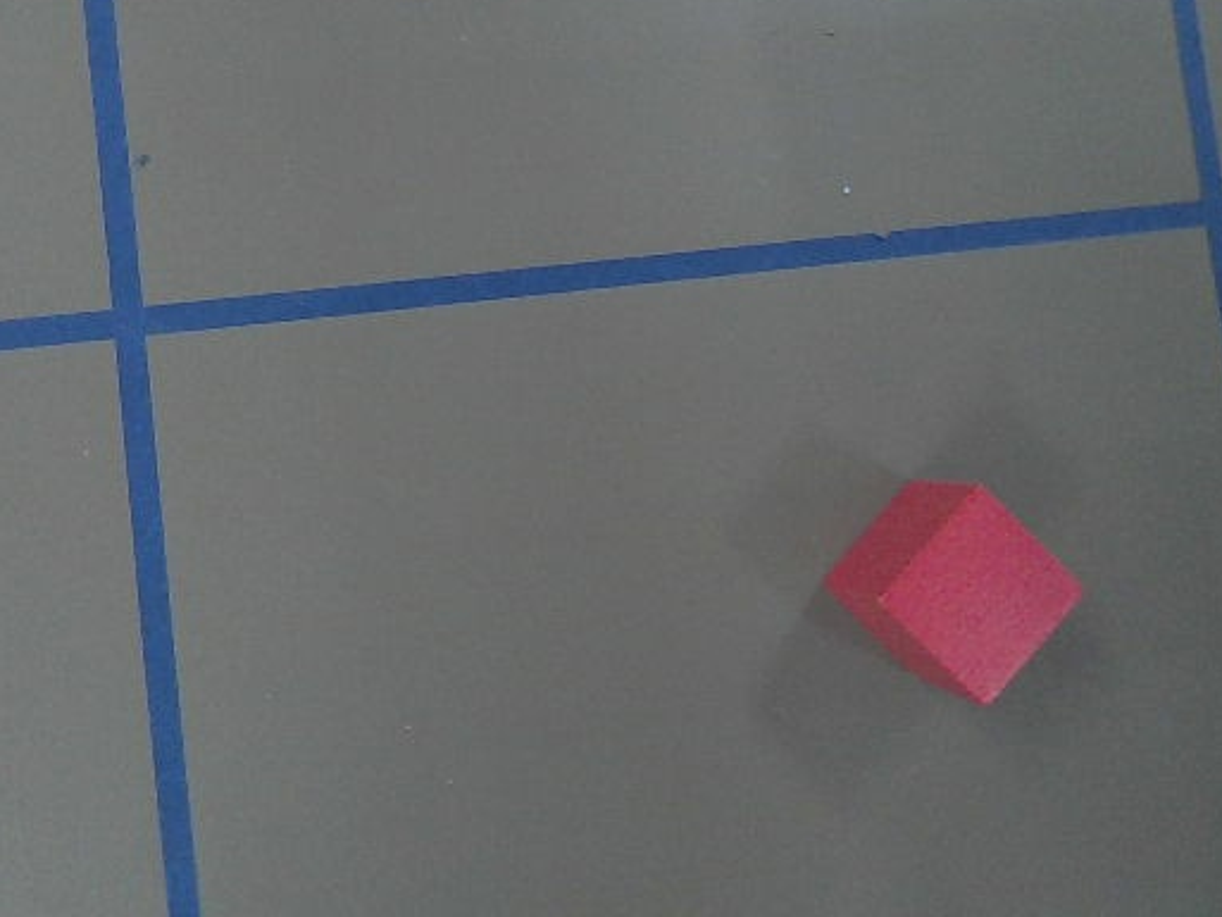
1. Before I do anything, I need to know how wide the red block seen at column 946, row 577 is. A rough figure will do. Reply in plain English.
For the red block seen at column 946, row 577, the width is 6 cm.
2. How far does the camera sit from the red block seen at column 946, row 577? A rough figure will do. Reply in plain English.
The range from the camera to the red block seen at column 946, row 577 is 35 cm.
